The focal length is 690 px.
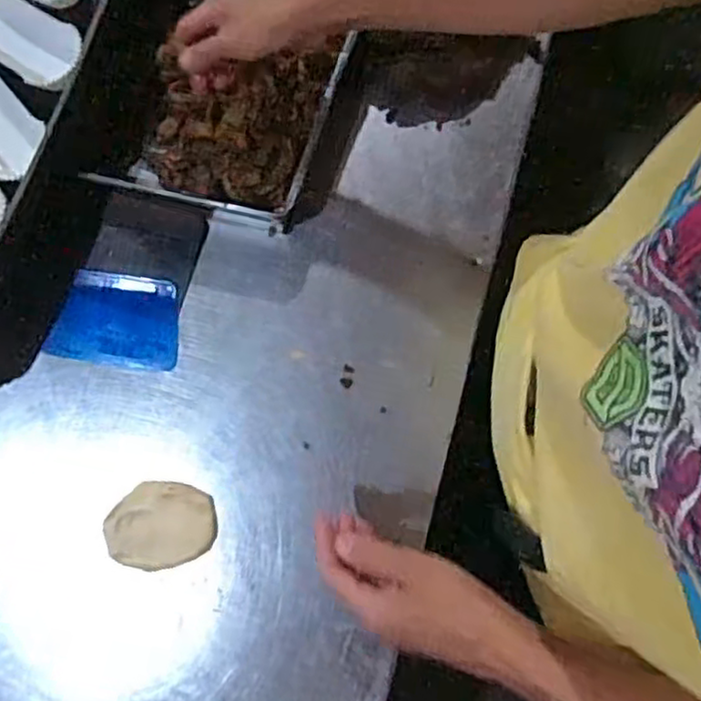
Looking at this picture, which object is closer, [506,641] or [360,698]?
[506,641]

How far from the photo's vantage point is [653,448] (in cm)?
32.1

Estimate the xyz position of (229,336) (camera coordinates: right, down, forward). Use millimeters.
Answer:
(-118, -15, 646)

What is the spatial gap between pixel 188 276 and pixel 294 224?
0.379 feet

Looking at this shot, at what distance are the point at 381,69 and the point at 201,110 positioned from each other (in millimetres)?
181

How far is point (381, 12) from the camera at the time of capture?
1.596 ft

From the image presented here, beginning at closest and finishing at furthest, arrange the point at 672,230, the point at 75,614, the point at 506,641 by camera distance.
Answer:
1. the point at 672,230
2. the point at 506,641
3. the point at 75,614

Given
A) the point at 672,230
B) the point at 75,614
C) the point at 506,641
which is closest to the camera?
the point at 672,230

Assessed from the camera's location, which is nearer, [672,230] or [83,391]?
[672,230]

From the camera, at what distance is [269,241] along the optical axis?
0.665 metres

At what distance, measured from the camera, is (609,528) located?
39.9 centimetres

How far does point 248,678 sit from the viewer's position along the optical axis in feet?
2.054

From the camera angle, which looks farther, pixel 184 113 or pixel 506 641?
pixel 184 113

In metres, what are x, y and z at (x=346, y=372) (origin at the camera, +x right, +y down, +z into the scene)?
(-0.009, 0.018, 0.651)

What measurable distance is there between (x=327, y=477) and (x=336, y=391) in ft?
0.253

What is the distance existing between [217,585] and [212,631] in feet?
0.123

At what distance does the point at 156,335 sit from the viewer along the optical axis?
2.116 ft

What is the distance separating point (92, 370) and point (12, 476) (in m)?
0.118

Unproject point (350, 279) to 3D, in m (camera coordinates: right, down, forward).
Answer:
(-0.005, -0.072, 0.667)

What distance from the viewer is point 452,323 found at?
0.666 m

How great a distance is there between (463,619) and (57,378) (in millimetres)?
405

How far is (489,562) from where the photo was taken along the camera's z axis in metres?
0.629

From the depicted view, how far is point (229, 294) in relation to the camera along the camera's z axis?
64.8 cm
